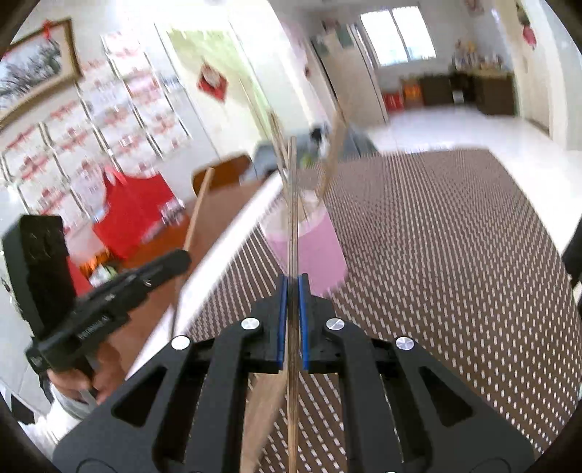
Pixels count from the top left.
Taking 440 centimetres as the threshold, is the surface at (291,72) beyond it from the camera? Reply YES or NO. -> NO
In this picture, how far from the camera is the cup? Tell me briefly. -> 25.2 centimetres, roughly.
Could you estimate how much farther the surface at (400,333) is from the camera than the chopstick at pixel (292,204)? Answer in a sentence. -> My estimate is 5.1 centimetres.
